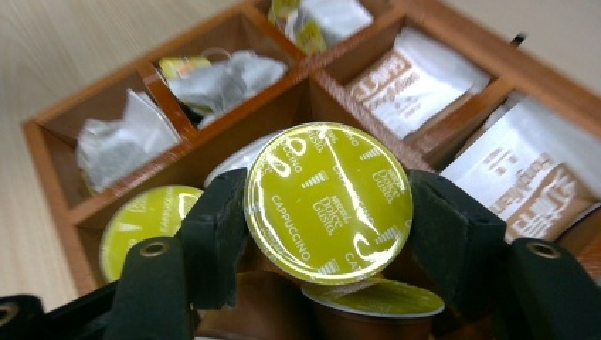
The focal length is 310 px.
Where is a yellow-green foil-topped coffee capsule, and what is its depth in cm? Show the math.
Location: (328, 201)
Edges: (244, 204), (411, 204)
Apparent size = 411 - 244 = 167 px
Actual size ~ 4.6 cm
Distance from the camera = focal length * actual size / apparent size = 310 * 4.6 / 167 = 8.5 cm
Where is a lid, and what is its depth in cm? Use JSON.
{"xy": [149, 217], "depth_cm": 13.0}
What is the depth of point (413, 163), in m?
0.12
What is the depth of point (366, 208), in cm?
8.4
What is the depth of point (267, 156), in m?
0.09
